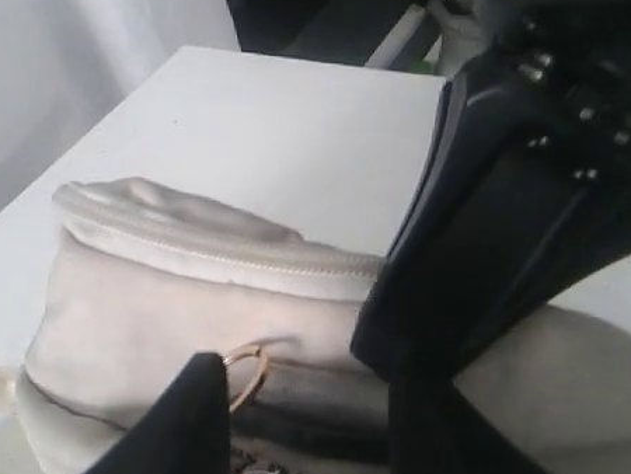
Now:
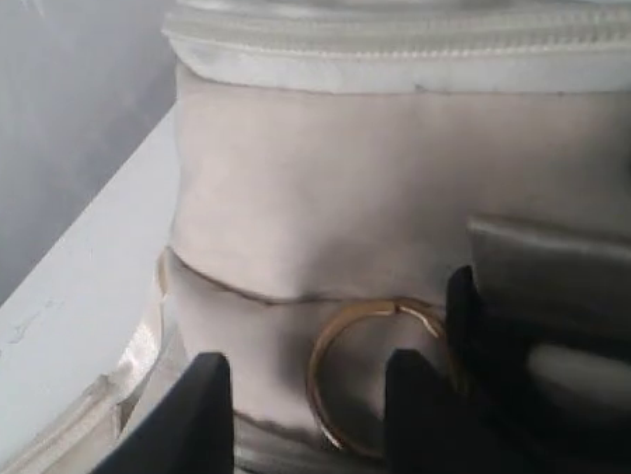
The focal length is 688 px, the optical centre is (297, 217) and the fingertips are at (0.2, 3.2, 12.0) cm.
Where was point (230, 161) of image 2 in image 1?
[91, 305]
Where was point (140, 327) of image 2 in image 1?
out of view
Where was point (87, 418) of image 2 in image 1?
out of view
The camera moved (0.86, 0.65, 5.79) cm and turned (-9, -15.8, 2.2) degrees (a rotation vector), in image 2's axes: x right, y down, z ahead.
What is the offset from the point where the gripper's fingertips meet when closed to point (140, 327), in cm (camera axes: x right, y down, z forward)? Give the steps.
Same point in image 1: out of view, so can't triangulate
Depth by eye ≈ 34.2 cm
Right of the camera = (x − centre x) × depth / focal length = (140 − 297) × 34.2 / 688 = -7.8 cm
Down from the camera = (y − centre y) × depth / focal length = (327 − 217) × 34.2 / 688 = 5.5 cm
From the fingertips = (right, down, depth) − fingertips = (-7.8, 5.5, 34.2) − (0.2, 3.2, 12.0) = (-8.0, 2.3, 22.2) cm
Between the fingers? no
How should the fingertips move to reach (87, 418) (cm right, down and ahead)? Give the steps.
Same point in image 1: out of view, so can't triangulate
Depth by eye ≈ 33.7 cm
Right of the camera = (x − centre x) × depth / focal length = (87 − 297) × 33.7 / 688 = -10.3 cm
Down from the camera = (y − centre y) × depth / focal length = (418 − 217) × 33.7 / 688 = 9.8 cm
From the fingertips = (right, down, depth) − fingertips = (-10.3, 9.8, 33.7) − (0.2, 3.2, 12.0) = (-10.5, 6.6, 21.7) cm
Between the fingers? no
